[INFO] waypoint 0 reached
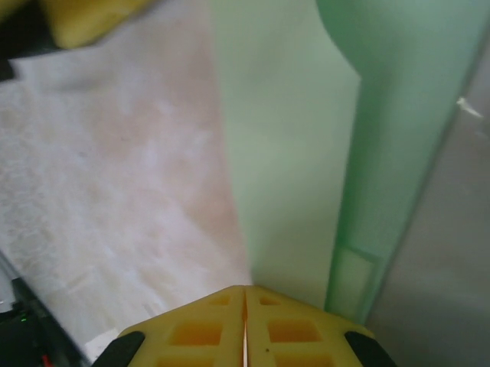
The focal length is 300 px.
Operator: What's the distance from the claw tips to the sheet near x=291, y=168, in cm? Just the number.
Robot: 4.5
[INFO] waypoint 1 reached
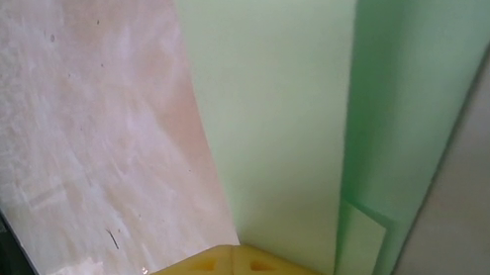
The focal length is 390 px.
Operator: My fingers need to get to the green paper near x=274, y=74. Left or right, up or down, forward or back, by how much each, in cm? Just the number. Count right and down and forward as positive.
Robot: [+0.7, -4.8, +0.1]
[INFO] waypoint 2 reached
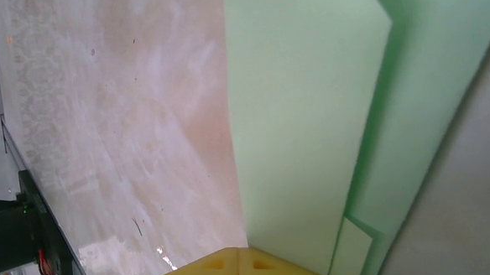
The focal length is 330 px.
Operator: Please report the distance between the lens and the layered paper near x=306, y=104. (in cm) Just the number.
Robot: 6.8
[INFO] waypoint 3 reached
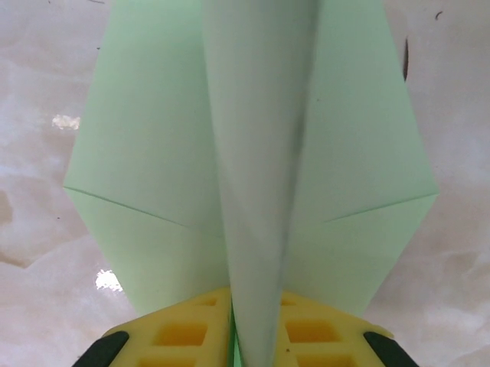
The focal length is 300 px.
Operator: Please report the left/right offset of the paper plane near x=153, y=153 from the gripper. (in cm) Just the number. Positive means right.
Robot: -2.6
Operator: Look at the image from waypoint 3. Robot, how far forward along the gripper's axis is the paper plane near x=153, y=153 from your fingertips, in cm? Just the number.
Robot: 1.1
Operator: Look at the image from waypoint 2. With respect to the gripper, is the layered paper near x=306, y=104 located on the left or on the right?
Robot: right
